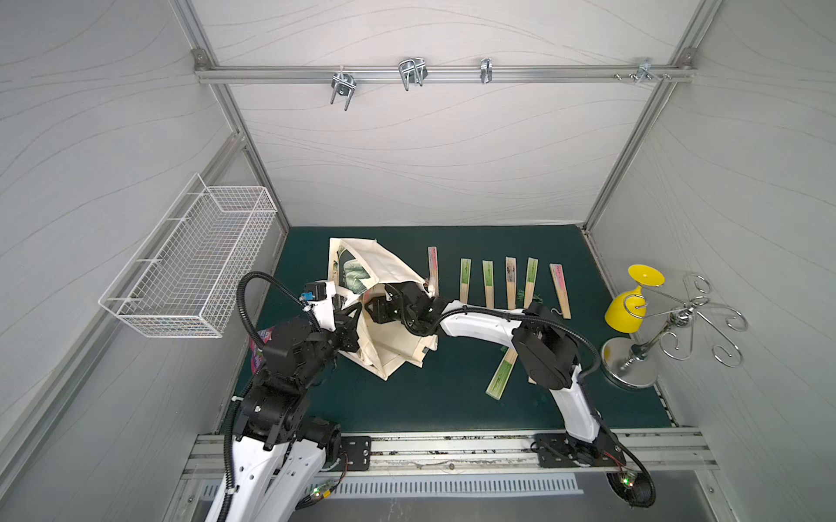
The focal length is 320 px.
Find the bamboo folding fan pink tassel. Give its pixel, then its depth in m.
(510, 263), 1.124 m
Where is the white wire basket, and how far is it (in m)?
(228, 228), 0.793 m
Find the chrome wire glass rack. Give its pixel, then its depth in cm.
(638, 368), 88.0 cm
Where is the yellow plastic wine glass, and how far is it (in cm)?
(625, 310), 68.7 cm
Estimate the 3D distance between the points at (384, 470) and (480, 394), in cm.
29.2
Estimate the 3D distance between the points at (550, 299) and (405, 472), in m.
0.647
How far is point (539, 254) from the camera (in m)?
1.159
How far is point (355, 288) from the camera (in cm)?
64.5
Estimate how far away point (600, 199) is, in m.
1.163
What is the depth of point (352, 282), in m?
0.658
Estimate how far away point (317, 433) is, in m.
0.652
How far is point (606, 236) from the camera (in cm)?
116.9
